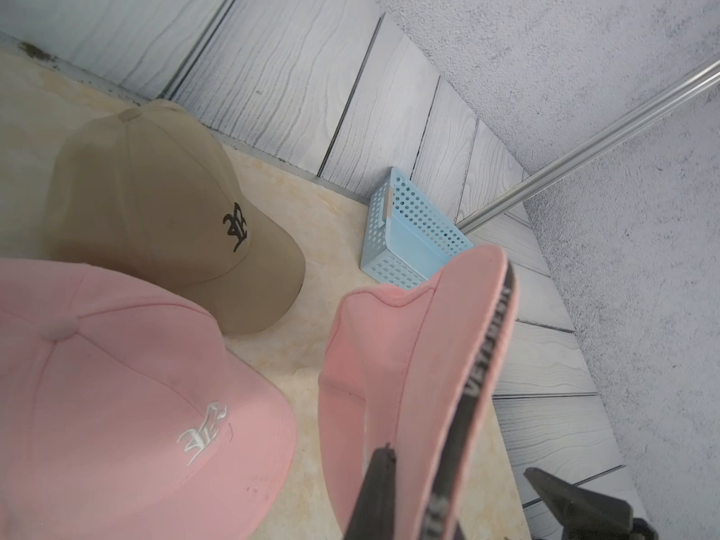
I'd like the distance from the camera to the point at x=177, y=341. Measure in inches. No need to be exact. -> around 9 inches
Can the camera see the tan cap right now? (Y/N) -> Y
